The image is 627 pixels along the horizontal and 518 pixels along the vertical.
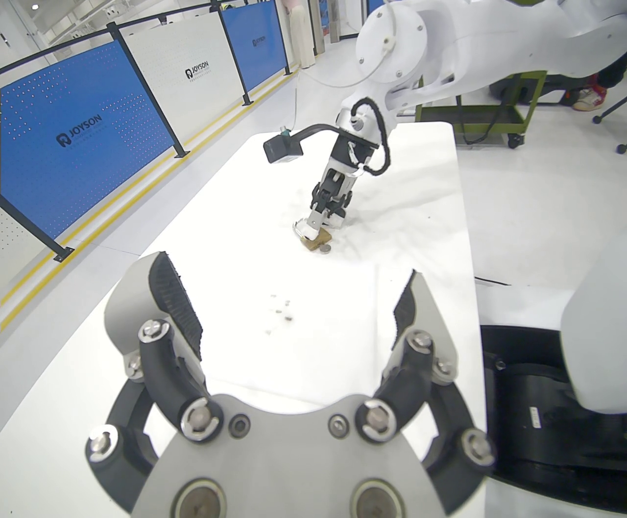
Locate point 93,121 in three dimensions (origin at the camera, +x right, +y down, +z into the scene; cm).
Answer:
(-153.1, -105.2, 164.5)

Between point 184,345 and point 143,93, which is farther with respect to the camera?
point 143,93

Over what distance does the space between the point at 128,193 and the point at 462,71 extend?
2441 millimetres

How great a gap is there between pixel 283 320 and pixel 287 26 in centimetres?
494.9

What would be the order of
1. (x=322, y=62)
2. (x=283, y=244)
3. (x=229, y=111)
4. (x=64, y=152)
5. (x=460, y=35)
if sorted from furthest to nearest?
(x=322, y=62) > (x=229, y=111) > (x=64, y=152) > (x=283, y=244) > (x=460, y=35)

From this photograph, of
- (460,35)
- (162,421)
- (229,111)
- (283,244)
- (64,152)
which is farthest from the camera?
(229,111)

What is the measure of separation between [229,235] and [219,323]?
0.626ft

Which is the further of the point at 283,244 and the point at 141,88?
the point at 141,88

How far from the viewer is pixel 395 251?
357 mm

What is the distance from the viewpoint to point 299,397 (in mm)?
254

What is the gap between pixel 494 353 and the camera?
539 mm

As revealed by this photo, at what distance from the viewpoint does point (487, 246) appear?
3.334ft

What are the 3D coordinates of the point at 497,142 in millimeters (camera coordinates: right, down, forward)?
(1348, -794, 1476)

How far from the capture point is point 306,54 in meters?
3.71

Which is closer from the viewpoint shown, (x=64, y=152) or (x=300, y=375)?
(x=300, y=375)

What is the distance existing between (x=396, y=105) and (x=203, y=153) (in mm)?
2482

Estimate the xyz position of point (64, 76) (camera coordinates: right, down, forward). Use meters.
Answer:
(-1.589, -1.267, 1.412)

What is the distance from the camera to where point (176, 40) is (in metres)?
2.06

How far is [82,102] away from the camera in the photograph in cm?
154.9

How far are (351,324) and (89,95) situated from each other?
7.945ft

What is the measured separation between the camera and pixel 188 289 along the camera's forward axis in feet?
1.29

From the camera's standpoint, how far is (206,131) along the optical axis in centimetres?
259.3

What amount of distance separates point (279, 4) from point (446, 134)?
14.612ft
